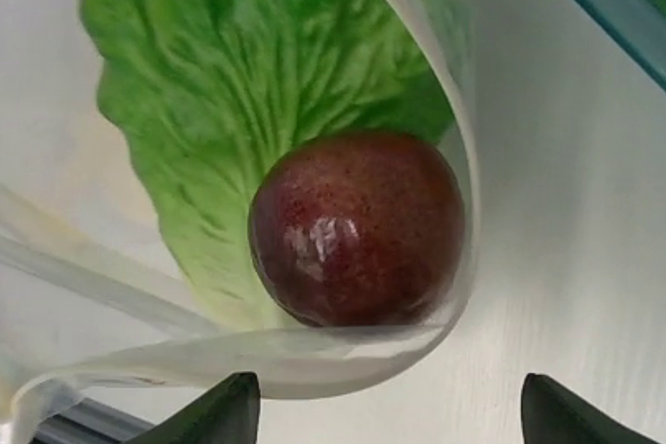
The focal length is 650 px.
Q: Estimate the dark red round fruit near column 358, row 217's real width, not how big it looks in the image. (in inches) Round it.
A: 2
Q: What's the range from the camera to the dark red round fruit near column 358, row 217 (inches)? Round it.
A: 6
Q: Give the 3D distance separating the bag near column 68, row 203 and the dark red round fruit near column 358, row 217. (in inches) Round it.
A: 16
